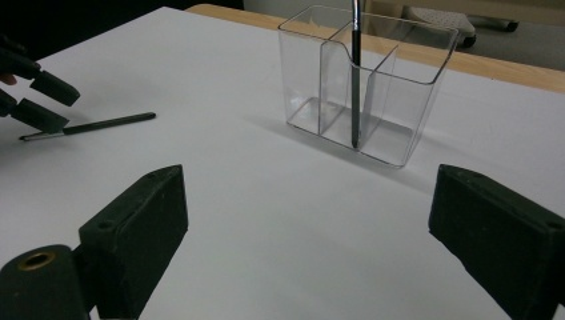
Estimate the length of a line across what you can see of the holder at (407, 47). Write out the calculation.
Physical size ≈ 12.6 cm
Edges: (280, 43), (432, 101)
Size in the image = √((432 − 280)² + (101 − 43)²) = 163 px
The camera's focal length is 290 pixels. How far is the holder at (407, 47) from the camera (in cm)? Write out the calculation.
Distance from the camera = focal length × physical size / size in the image = 290 × 12.6 / 163 = 22.4 cm
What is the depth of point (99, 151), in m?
0.299
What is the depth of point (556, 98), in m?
0.307
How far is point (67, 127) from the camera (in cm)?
33.1
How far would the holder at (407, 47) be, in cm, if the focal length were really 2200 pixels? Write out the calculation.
Distance from the camera = focal length × physical size / size in the image = 2200 × 12.6 / 163 = 170.1 cm
